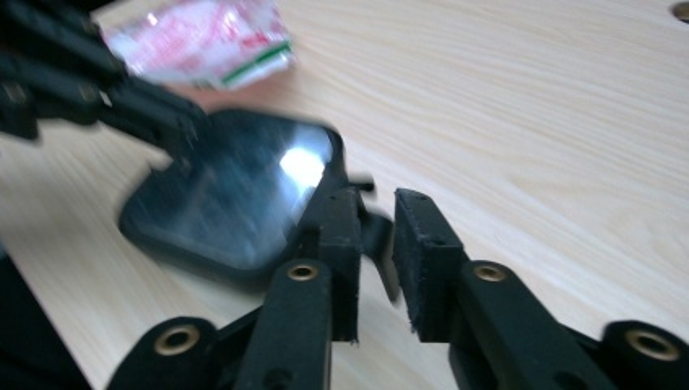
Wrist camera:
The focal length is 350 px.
Prompt: Which of the two, the spot at (278,199) or the spot at (242,114), is further from the camera?
(a) the spot at (278,199)
(b) the spot at (242,114)
Response: (b) the spot at (242,114)

Prompt: the depth at the spot at (462,20)?
(a) 105.9 centimetres
(b) 60.5 centimetres
(c) 34.5 centimetres
Response: (c) 34.5 centimetres

Prompt: I'm wondering how far the spot at (303,186) is from the spot at (462,20).
(a) 30.8 centimetres
(b) 54.5 centimetres
Response: (a) 30.8 centimetres

Prompt: Distance from camera to the spot at (564,135): does it exceed 11 centimetres?
(a) Yes
(b) No
Response: (a) Yes

Prompt: Is the spot at (538,41) in front of the spot at (303,186), as seen from the camera?
(a) Yes
(b) No
Response: (b) No

